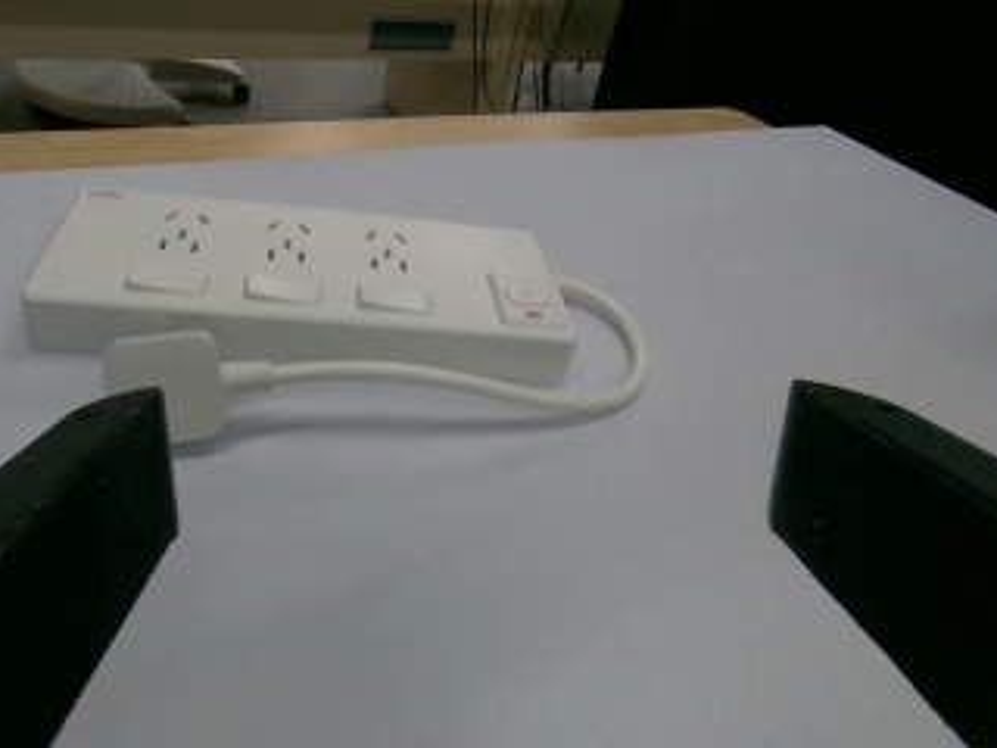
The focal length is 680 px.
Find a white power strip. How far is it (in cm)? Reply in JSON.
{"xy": [306, 285], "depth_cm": 26.9}
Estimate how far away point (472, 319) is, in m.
0.274
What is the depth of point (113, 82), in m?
1.730
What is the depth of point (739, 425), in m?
0.291
